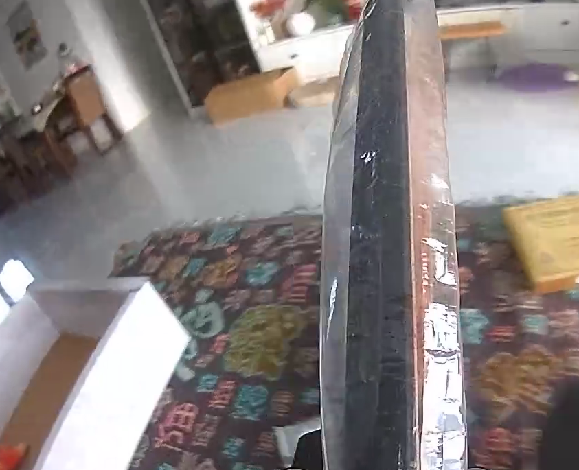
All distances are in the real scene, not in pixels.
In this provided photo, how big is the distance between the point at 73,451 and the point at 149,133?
3714 mm

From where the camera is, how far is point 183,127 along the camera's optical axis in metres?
3.345

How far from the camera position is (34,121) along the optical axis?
3.502 metres

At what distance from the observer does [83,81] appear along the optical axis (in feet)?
11.840

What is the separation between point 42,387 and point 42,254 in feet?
8.026

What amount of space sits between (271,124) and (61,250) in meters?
1.554

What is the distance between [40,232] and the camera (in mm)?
2938

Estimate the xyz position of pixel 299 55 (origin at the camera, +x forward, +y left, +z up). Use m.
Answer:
(2.790, -0.021, 1.255)

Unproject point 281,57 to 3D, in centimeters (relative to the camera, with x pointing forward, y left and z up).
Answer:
(285.5, 10.3, 126.6)

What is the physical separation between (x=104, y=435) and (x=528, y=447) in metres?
0.386

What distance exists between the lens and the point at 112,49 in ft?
12.558

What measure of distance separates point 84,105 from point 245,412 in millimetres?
4103

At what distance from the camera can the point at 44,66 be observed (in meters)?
3.816

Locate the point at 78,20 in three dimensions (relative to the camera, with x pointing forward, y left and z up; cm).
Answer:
(340.5, 214.8, 211.2)

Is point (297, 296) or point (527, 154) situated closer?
point (297, 296)

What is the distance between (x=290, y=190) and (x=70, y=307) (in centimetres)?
141.0

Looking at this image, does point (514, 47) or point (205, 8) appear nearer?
point (514, 47)

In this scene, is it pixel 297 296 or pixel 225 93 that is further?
pixel 225 93

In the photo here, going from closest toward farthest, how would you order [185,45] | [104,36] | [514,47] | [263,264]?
[263,264] < [514,47] < [185,45] < [104,36]

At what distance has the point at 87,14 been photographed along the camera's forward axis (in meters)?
3.462

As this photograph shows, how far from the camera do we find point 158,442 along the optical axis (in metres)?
0.379

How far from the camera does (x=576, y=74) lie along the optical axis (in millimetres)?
1741

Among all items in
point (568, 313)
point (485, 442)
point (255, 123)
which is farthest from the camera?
point (255, 123)
